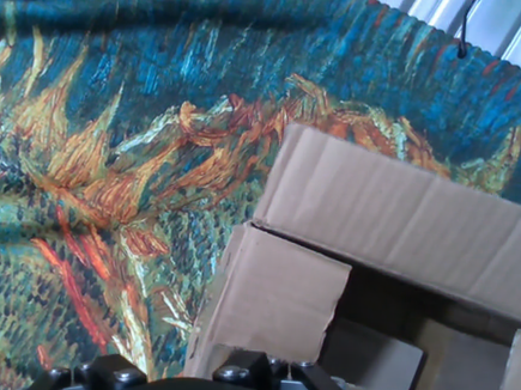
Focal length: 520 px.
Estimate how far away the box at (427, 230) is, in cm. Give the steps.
True span ~ 5.3 cm
Endpoints: (409, 280), (446, 180)
Span in the image = sqrt((446 - 409)**2 + (280 - 180)**2) = 107 px
Depth = focal length * true span / span in the image = 520 * 5.3 / 107 = 25.8 cm
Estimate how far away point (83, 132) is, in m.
0.411
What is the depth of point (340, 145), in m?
0.245
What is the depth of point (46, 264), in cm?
40.8
